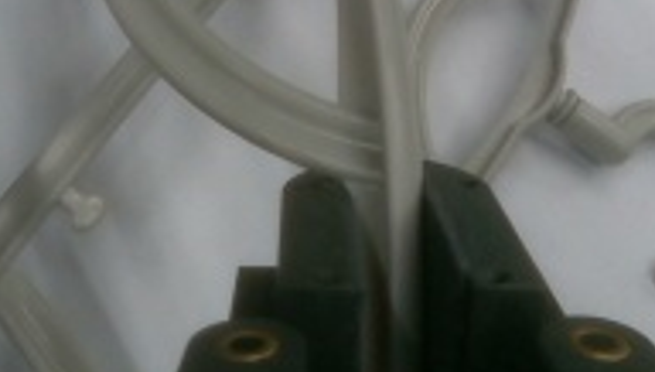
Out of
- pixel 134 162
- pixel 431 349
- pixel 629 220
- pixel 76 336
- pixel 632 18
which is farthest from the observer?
pixel 632 18

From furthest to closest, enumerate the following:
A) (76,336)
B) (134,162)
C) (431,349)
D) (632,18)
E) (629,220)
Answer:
1. (632,18)
2. (629,220)
3. (134,162)
4. (76,336)
5. (431,349)

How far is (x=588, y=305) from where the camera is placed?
0.221 metres

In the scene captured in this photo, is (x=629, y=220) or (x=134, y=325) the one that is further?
(x=629, y=220)

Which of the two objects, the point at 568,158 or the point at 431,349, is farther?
the point at 568,158

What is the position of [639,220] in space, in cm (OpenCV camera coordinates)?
(9.9, 1.1, 23.8)

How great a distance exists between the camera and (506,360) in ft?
0.249

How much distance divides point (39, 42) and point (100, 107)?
0.090 ft

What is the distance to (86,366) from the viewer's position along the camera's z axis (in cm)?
17.8

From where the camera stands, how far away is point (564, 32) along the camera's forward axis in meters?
0.247

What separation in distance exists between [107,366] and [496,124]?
0.440 ft

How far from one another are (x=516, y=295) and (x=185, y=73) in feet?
0.154

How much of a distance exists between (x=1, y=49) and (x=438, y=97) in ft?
0.434

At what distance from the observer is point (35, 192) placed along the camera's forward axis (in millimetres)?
192

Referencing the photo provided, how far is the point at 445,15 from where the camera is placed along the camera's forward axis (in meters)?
0.244

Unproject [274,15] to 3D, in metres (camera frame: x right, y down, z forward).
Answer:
(-0.017, -0.054, 0.236)

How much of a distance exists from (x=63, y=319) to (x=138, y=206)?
35 mm

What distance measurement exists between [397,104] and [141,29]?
0.035 m

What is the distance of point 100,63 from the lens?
213 mm

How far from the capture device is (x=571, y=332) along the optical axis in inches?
2.85

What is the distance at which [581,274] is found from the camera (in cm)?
22.4

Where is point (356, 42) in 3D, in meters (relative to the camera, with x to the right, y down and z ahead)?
(0.004, -0.020, 0.104)
